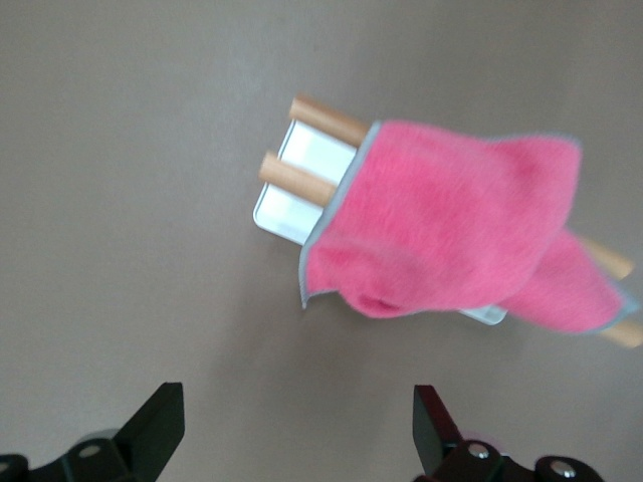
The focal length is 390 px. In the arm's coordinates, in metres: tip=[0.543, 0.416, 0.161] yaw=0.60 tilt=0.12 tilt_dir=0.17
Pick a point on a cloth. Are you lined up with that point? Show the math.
Cloth: pixel (443, 220)
Going straight down, the gripper lands at: (291, 294)
Offset right in the picture ~ 0.075 m
Offset up in the picture ~ 0.069 m
Picture right, in the arm's axes = (cos(yaw), sin(yaw)) = (cos(0.60), sin(0.60)) = (0.825, 0.565)
Picture up, in the arm's axes = (-sin(yaw), cos(yaw)) = (-0.565, 0.825)
Move = offset right * picture right + offset up * picture up = 0.075 * (0.825, 0.565) + 0.069 * (-0.565, 0.825) = (0.023, 0.099) m
Target = tip + move = (0.543, 0.416) + (0.023, 0.099) = (0.566, 0.515) m
Distance to move = sqrt(0.023**2 + 0.099**2) = 0.102 m
Lined up (within 0.02 m)? 0.102 >= 0.02, so no
